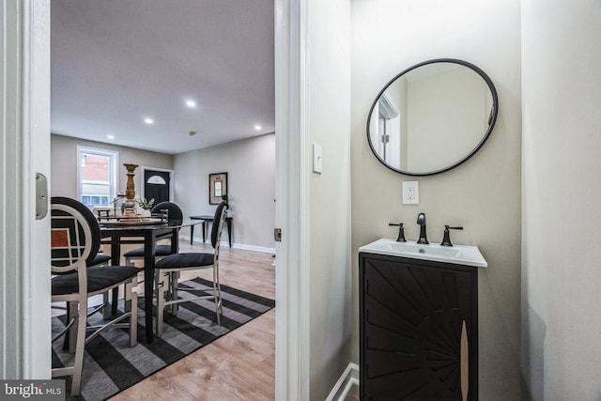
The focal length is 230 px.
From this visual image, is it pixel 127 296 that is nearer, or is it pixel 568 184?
pixel 568 184

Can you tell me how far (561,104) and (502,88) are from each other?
0.51m

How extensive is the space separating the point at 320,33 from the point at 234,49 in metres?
1.44

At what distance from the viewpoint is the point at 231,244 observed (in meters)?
5.38

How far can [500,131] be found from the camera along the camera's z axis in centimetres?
113

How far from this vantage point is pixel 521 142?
3.52ft

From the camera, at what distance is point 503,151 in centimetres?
112

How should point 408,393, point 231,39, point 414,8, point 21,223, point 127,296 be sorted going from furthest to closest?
1. point 231,39
2. point 127,296
3. point 414,8
4. point 408,393
5. point 21,223

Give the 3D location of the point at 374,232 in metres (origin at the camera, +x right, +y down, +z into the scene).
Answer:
(0.44, 0.19, 1.41)

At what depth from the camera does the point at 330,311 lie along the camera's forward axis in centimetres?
123

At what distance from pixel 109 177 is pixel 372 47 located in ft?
21.7

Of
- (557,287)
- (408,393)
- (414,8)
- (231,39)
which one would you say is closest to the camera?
(557,287)

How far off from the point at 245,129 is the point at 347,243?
383 cm

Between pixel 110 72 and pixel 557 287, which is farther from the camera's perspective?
pixel 110 72

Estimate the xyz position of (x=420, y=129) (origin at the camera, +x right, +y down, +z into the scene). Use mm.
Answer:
(676, -403, 1326)

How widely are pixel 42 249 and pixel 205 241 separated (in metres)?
5.83

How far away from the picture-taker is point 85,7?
175 centimetres

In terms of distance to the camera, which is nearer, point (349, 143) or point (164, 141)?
point (349, 143)

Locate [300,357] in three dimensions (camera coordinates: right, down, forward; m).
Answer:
(0.00, 0.66, 0.98)

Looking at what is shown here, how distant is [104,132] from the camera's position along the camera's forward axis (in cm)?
477

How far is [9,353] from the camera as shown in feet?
1.24

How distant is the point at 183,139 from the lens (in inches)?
209

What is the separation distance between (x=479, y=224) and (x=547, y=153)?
0.45 m
